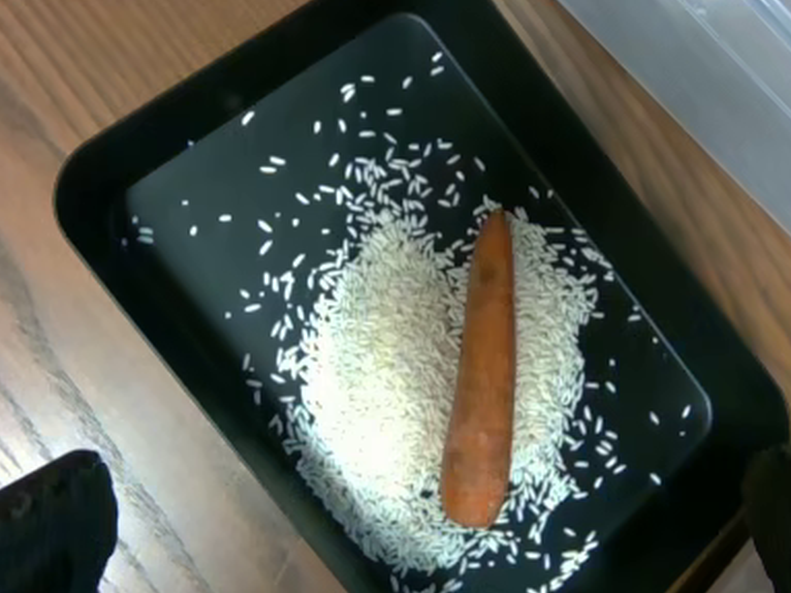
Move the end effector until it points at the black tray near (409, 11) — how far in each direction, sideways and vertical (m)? Left: 0.008m, then up: 0.034m.
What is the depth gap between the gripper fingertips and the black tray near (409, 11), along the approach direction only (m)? 0.250m.
